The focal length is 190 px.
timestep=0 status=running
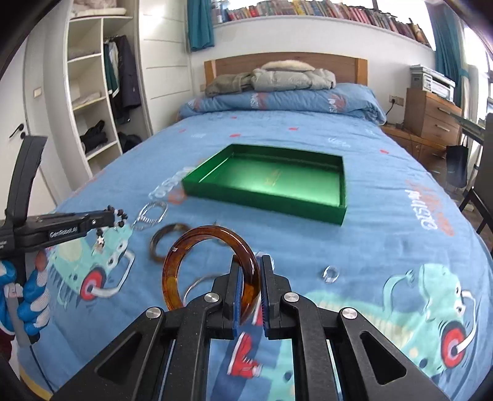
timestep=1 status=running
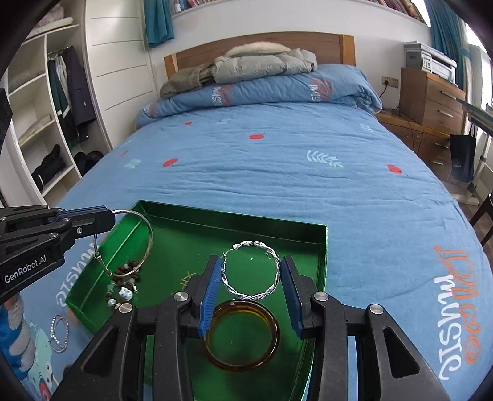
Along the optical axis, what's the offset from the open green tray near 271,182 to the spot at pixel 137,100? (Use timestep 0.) From the viewpoint, the spot at pixel 137,100 is farther than the open green tray near 271,182 by approximately 77.2 centimeters.
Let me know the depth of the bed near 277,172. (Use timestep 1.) The bed near 277,172 is at a depth of 36.9 centimeters.
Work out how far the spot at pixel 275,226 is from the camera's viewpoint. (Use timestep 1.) Along the camera's viewing axis, the spot at pixel 275,226 is 23.1 centimeters out.
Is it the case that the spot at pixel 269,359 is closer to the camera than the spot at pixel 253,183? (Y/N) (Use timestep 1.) Y
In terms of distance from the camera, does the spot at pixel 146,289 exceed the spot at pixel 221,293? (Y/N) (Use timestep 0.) Y
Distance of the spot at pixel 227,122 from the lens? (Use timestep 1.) Looking through the camera, the spot at pixel 227,122 is about 69.5 centimeters away.
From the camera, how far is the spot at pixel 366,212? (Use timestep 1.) The range from the camera to the spot at pixel 366,212 is 25.9 centimeters.
